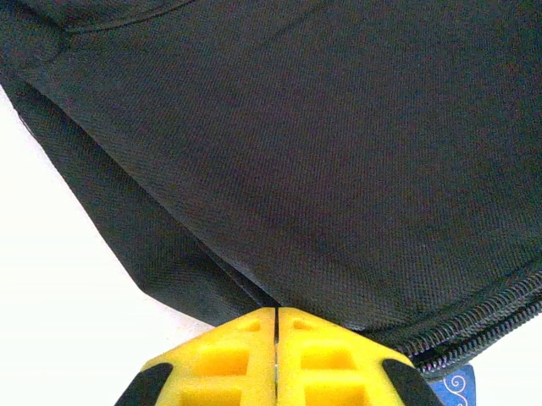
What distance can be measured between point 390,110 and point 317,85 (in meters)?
0.039

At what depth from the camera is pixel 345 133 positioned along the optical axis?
6.35 inches

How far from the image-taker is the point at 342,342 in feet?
0.234

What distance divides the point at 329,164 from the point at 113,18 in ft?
0.437

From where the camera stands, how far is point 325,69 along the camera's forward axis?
176 mm

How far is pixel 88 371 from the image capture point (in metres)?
0.147

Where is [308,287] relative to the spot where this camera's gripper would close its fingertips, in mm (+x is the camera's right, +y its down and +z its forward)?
(11, -6, 20)

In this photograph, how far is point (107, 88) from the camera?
15.5cm

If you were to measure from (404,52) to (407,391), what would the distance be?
18.2 cm

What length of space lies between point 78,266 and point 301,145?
117 mm

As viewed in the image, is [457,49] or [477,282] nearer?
[477,282]

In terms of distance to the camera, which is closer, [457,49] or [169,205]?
[169,205]

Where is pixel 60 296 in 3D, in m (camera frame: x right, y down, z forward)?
(-0.095, 0.042, 0.148)

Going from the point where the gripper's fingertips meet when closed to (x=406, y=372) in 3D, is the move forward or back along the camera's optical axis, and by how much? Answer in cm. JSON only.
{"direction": "back", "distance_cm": 3.3}

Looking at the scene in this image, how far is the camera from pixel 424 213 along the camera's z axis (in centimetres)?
14.6

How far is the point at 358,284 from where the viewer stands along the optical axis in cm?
11.7

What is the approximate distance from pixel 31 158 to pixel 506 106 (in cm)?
23.8

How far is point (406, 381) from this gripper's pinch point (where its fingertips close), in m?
0.042

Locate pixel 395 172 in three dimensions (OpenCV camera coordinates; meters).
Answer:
(0.057, -0.014, 0.154)

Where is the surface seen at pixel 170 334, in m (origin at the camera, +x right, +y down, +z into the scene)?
(-0.048, 0.062, 0.156)

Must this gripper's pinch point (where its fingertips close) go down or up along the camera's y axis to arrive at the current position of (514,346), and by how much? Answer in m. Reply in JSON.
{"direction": "down", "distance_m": 0.051}

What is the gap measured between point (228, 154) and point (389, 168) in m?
0.075

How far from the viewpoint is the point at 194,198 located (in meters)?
0.137

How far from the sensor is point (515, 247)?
13.3 centimetres
